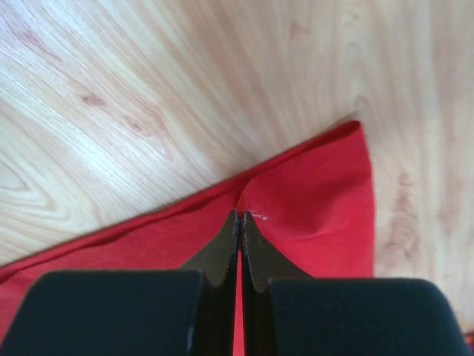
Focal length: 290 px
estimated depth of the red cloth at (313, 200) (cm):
19.8
